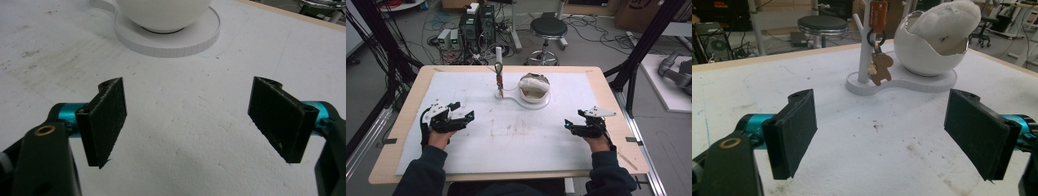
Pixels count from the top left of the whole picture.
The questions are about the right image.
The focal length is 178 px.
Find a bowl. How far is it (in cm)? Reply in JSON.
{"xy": [929, 51], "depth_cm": 29.5}
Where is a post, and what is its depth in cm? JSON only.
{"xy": [867, 45], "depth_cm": 26.8}
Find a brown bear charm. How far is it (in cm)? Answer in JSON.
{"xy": [880, 69], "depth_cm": 27.8}
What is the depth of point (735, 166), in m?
0.051
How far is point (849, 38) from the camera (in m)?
2.504
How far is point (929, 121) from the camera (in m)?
0.260
